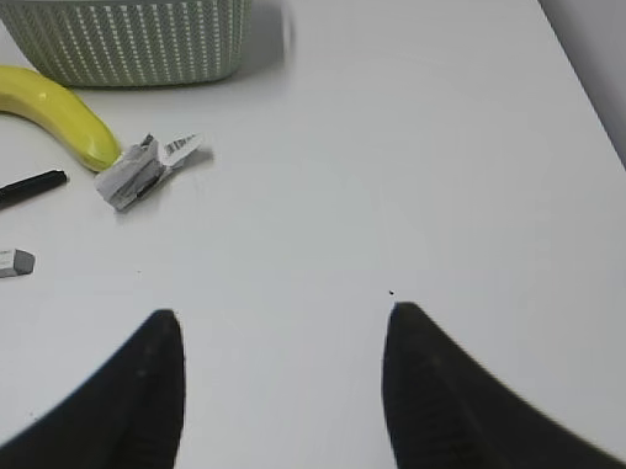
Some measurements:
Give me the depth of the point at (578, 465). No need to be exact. 0.07 m
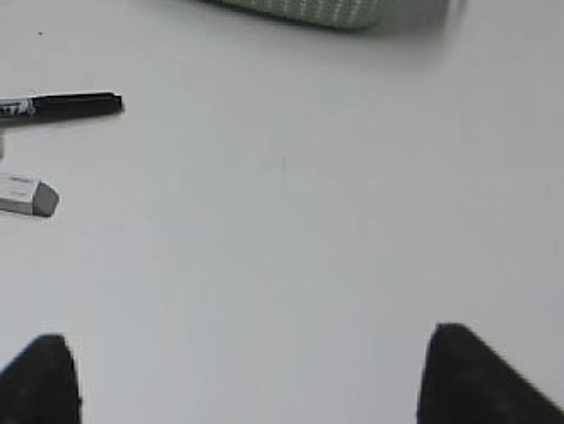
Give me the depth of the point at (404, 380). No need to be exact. 0.38 m
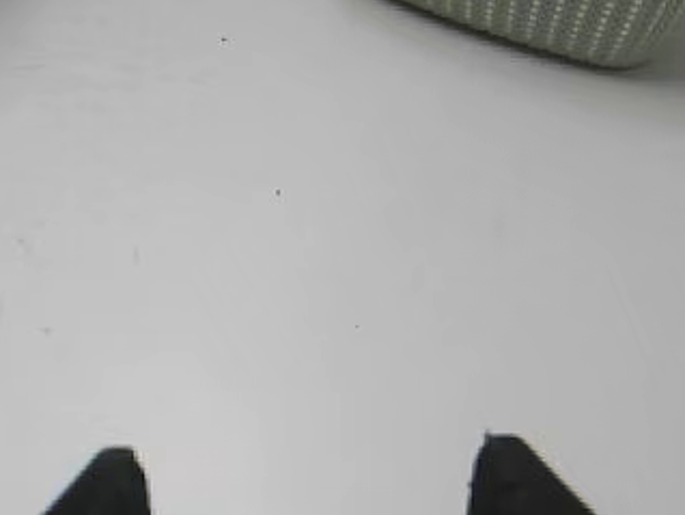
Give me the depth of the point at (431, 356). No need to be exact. 0.41 m
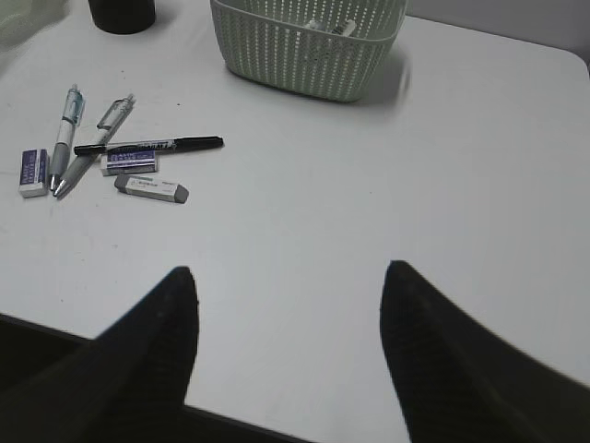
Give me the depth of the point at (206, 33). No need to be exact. 0.58 m
